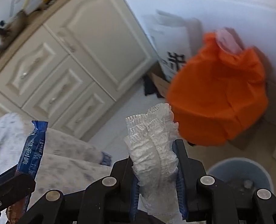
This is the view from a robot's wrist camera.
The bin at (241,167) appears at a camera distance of 53.9 cm.
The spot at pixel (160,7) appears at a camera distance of 70.2 cm.
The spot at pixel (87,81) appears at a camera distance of 101.3 cm.
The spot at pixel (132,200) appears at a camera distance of 7.3 cm.
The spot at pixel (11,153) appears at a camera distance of 31.1 cm.
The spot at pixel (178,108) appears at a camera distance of 57.4 cm.
